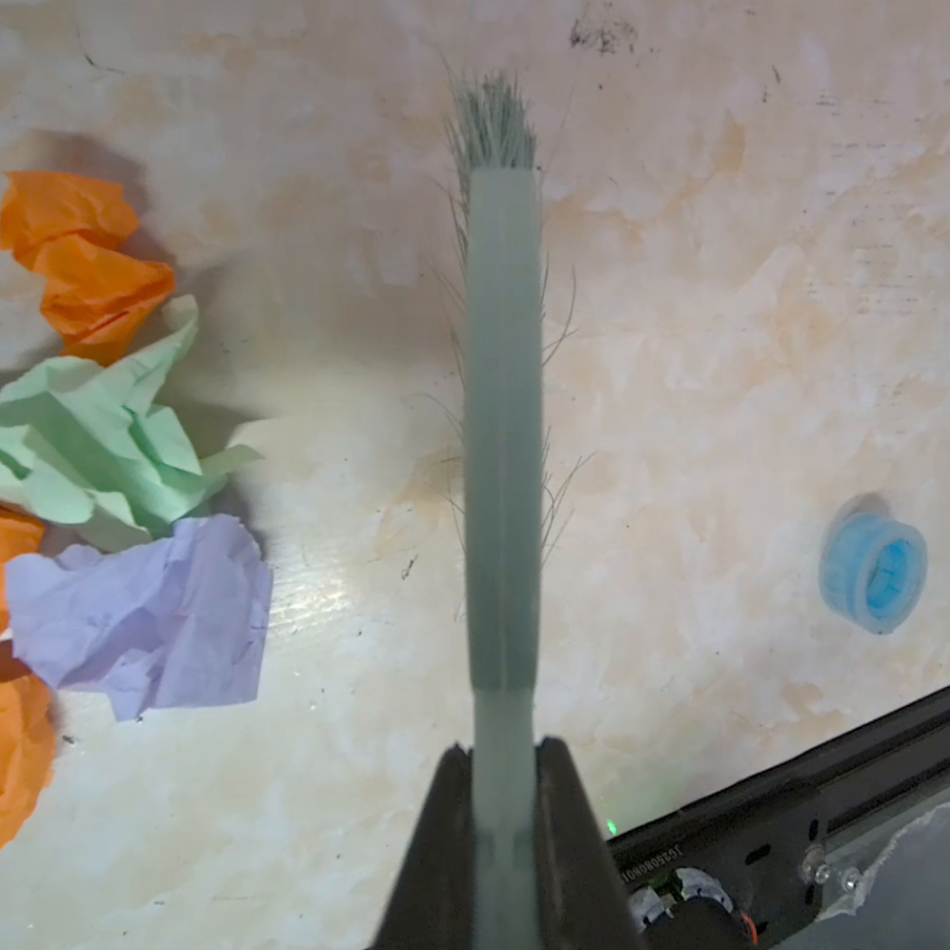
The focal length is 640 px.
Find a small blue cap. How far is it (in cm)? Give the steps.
Position in the image: (876, 561)
Opposite edges: (847, 617), (899, 522)
Apparent span = sqrt((899 - 847)^2 + (617 - 522)^2) = 108 px
Real span: about 4.7 cm
Distance from the camera = focal length * real span / apparent span = 640 * 4.7 / 108 = 27.9 cm
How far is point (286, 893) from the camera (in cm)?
21.5
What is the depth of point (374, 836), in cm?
22.6
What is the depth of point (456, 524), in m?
0.219
